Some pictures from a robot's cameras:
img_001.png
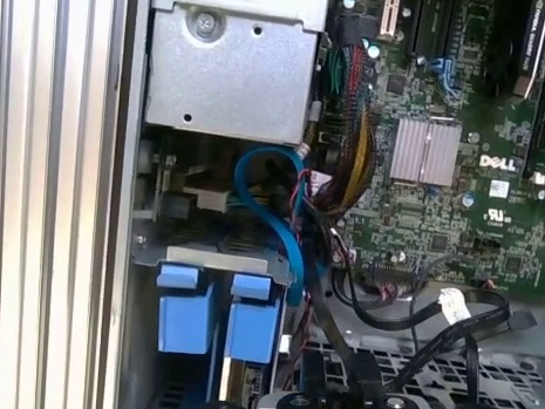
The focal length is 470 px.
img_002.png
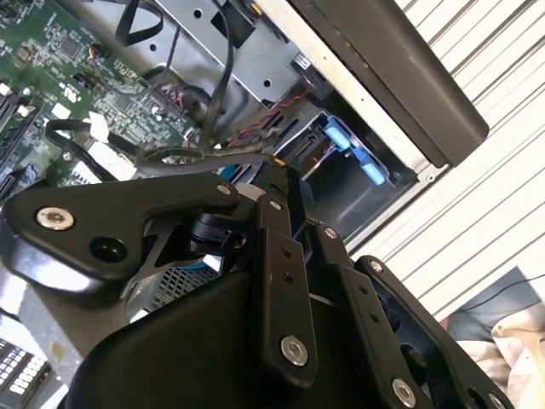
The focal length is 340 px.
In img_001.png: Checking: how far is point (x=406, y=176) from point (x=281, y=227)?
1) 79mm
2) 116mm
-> 2
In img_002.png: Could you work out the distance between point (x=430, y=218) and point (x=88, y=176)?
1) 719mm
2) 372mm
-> 2
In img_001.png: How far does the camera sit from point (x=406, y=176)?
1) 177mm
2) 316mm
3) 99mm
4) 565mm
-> 2
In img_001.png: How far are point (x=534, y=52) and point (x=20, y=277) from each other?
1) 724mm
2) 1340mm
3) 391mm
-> 3
